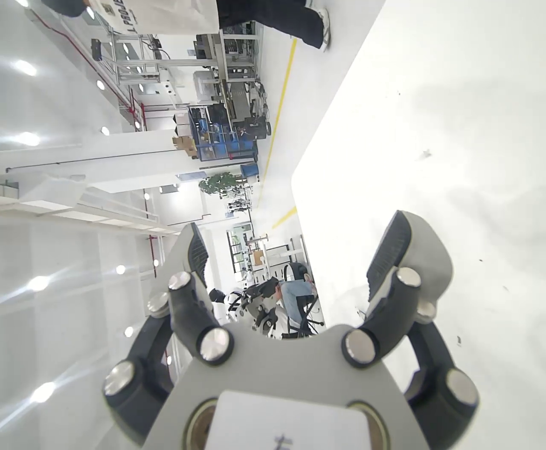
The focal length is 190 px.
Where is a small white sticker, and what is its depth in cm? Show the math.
Position in the image: (247, 421)
Edges: (213, 420), (367, 420)
Apparent span = 367 - 213 = 154 px
Actual span ≈ 3.6 cm
Depth = focal length · actual span / apparent span = 190 · 3.6 / 154 = 4.4 cm
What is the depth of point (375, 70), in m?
0.240
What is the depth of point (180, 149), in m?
4.991
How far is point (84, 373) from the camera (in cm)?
342.6
